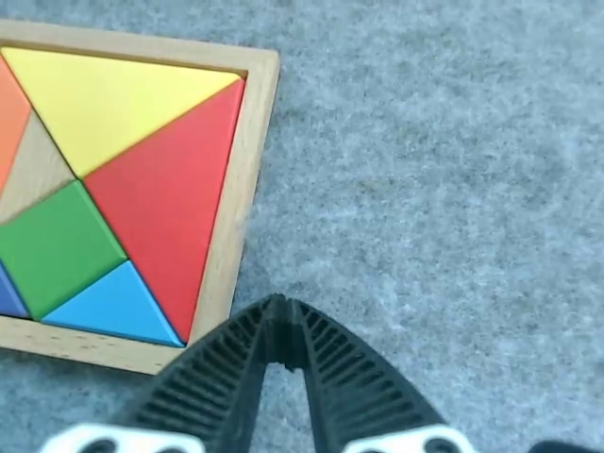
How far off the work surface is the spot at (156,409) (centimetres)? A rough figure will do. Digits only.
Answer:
6
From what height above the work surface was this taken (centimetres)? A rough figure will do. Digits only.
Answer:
14
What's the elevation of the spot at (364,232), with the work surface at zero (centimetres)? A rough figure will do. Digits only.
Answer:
0
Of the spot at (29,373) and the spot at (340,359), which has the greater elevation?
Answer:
spot at (340,359)
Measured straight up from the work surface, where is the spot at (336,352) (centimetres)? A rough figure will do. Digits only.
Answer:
5
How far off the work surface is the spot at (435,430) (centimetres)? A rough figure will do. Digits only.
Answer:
6
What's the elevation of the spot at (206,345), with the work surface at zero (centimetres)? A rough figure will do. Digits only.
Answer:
5
